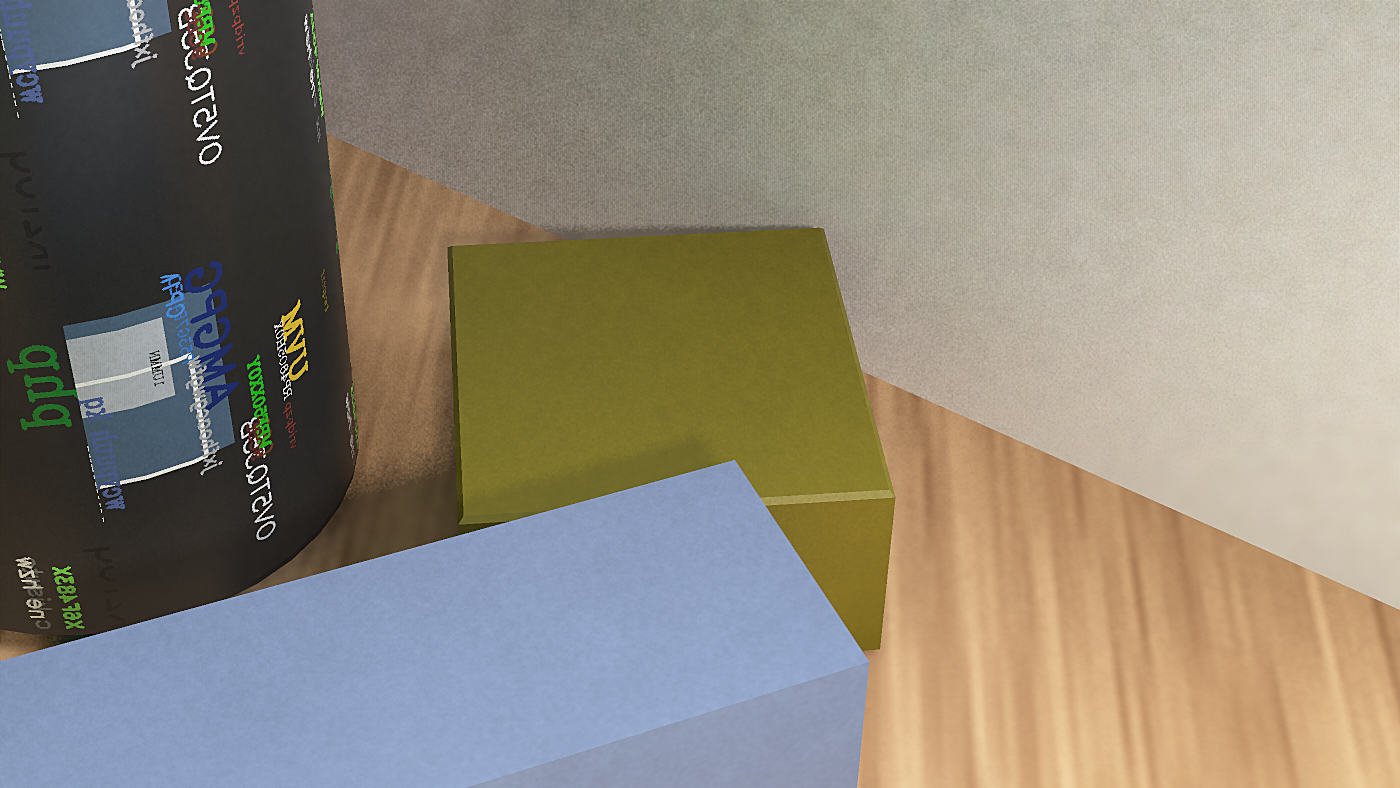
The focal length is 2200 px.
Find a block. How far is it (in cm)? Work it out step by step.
Pixel: (672, 388)
Opposite edges: (455, 454), (879, 437)
Apparent span = √((879 - 455)² + (454 - 437)²) = 424 px
Actual span ≈ 5.1 cm
Depth = focal length × actual span / apparent span = 2200 × 5.1 / 424 = 26.5 cm
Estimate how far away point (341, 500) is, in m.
0.291
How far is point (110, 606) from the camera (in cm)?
26.9
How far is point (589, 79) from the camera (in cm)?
32.3
